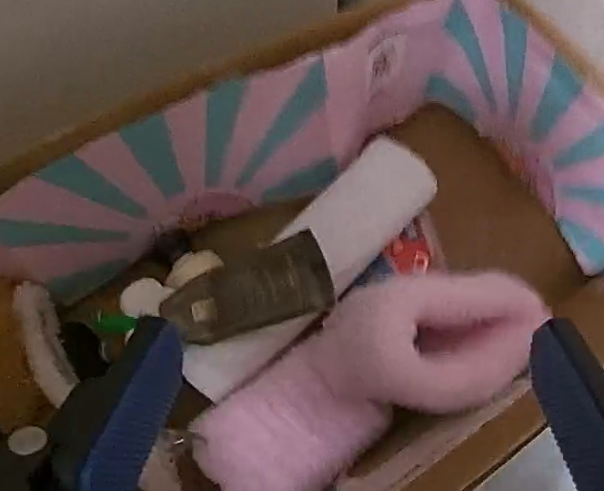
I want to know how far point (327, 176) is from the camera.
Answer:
28.2 centimeters
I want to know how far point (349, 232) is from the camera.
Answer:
25.1 centimeters
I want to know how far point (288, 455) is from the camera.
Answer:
21.2 centimeters
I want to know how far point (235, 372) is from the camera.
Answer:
22.7 centimeters
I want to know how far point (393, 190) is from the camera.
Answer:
25.9 centimeters
